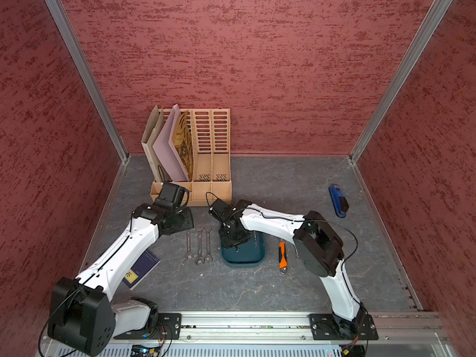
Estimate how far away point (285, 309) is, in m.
0.794
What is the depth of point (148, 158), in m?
0.898
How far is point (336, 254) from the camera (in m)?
0.557
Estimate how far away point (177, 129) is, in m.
0.948
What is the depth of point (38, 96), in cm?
70.4
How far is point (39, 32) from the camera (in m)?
0.713
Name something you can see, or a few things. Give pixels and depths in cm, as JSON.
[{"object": "silver open end wrench", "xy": [208, 257], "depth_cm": 89.7}, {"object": "pink file folder", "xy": [166, 153], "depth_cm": 93.4}, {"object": "aluminium front rail frame", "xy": [206, 337], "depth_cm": 74.6}]
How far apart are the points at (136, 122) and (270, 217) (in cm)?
81.7
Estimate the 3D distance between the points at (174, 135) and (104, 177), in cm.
42.6
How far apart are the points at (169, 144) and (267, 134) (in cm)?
51.4
